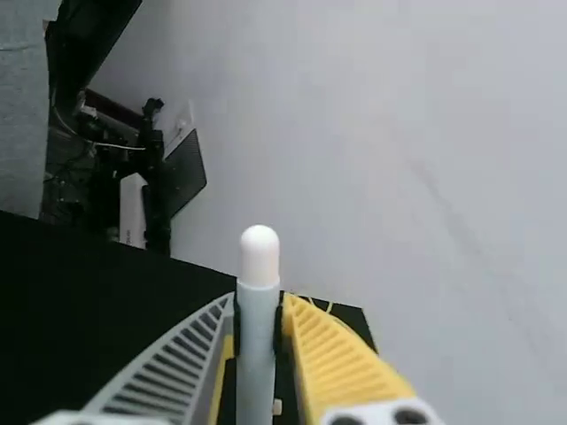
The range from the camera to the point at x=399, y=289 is 0.654 meters.
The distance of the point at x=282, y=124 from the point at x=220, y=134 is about 0.216 meters.
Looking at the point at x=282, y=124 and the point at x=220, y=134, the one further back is the point at x=220, y=134.
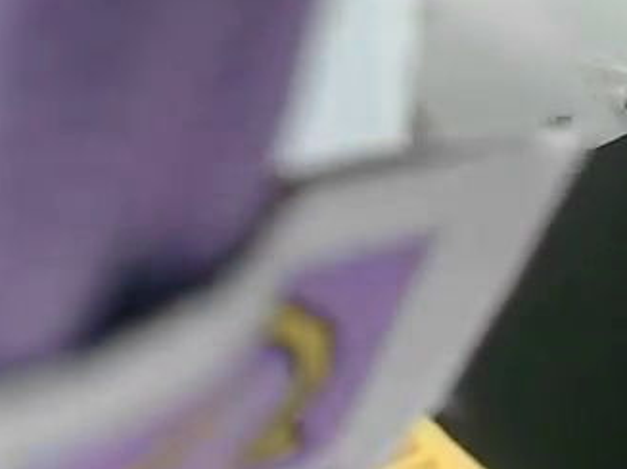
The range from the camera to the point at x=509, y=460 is 0.318 meters.
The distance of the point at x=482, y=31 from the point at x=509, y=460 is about 1.313 meters.
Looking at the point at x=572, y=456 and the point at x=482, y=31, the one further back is the point at x=482, y=31.
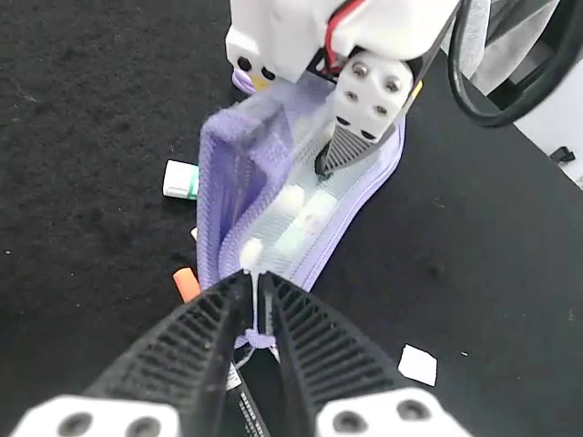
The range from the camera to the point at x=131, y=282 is 0.211 meters.
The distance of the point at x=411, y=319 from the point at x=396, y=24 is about 0.193 meters.
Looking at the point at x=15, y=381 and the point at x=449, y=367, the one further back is the point at x=449, y=367.
